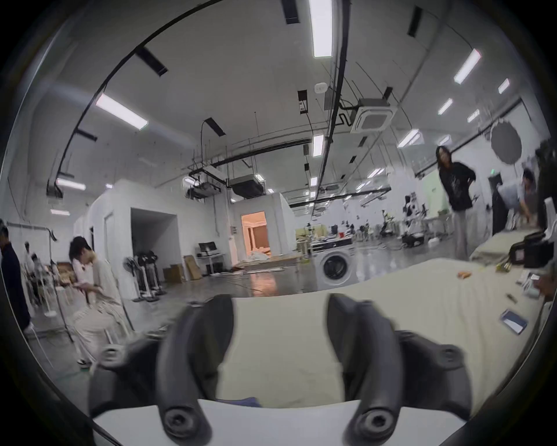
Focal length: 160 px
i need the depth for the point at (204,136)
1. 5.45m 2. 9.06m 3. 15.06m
1
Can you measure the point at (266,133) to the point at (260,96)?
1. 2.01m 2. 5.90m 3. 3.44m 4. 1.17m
1
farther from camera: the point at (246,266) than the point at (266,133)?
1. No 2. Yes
1
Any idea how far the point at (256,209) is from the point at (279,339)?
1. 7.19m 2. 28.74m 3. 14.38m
1
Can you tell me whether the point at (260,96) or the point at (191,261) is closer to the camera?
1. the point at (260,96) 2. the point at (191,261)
1
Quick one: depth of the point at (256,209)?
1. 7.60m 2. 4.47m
1
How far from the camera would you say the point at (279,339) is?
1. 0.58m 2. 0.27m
1
